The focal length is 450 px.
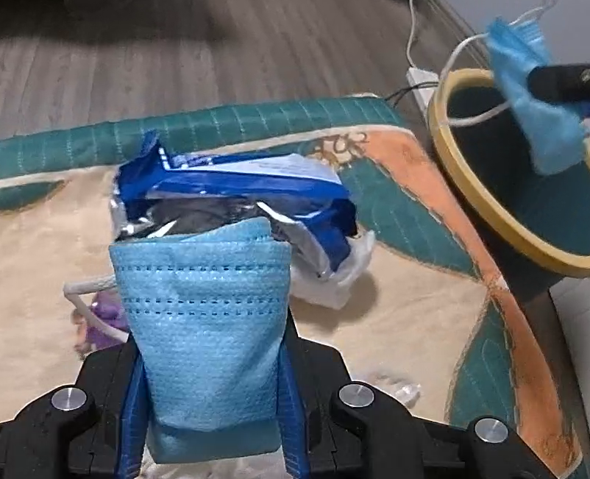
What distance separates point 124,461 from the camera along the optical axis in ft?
0.213

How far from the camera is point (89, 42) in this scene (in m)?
0.720

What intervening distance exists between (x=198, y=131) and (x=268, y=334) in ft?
0.847

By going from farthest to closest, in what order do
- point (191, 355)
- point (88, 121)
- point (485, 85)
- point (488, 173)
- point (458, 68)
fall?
point (458, 68) → point (88, 121) → point (488, 173) → point (485, 85) → point (191, 355)

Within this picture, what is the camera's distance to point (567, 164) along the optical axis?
20.4cm

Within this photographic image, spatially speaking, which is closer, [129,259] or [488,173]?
[129,259]

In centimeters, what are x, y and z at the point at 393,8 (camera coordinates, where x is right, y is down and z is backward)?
(28.7, -60.9, -109.3)

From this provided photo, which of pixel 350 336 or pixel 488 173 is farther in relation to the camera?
pixel 488 173

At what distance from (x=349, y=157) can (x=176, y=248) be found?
0.912ft

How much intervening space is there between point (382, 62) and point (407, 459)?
956mm

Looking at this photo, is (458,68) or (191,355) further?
(458,68)

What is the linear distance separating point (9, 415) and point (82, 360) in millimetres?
56

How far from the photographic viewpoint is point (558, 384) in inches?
23.25

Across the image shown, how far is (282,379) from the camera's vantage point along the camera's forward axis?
0.094 meters

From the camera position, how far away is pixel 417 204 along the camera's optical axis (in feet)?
1.166

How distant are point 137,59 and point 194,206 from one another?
595 millimetres

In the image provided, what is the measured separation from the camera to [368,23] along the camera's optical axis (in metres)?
1.004

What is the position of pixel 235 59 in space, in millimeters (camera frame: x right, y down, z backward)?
(-104, -333, -787)

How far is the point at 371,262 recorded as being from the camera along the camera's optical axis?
12.53 inches

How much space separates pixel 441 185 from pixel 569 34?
64.5cm

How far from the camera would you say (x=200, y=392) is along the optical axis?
0.094 m

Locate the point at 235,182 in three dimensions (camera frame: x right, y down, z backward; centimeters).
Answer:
(-3.4, -3.3, -26.0)

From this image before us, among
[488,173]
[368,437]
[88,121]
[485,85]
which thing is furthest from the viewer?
[88,121]
